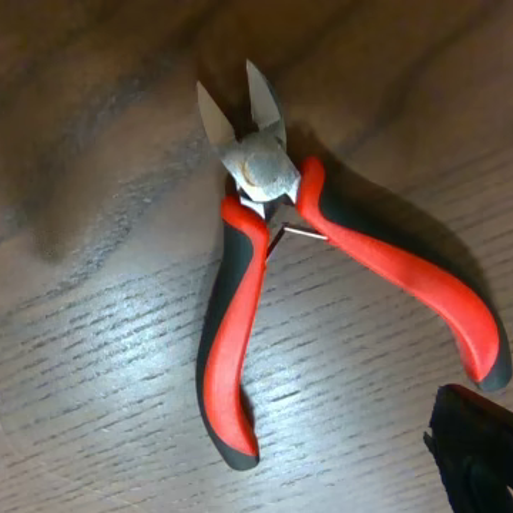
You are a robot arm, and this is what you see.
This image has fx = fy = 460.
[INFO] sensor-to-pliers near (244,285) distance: 11 centimeters
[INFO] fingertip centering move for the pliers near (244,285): 1 centimeter to the right, 2 centimeters up
